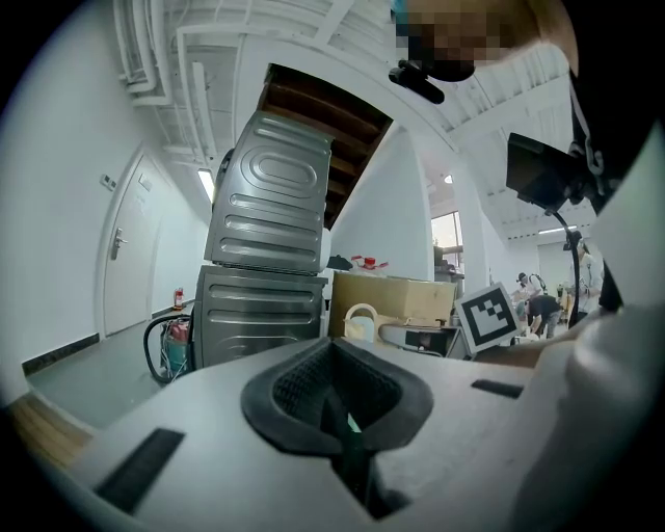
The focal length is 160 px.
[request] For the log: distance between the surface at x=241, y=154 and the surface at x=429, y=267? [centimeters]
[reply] ~132.0 cm.
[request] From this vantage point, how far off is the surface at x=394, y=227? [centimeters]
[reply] ~136.9 cm.
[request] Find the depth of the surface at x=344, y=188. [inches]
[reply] ~74.4 in.
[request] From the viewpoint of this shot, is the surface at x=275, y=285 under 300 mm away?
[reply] No.
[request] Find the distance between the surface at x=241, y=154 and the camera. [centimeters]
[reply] ~55.0 cm.
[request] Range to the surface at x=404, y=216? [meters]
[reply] ~1.272 m.
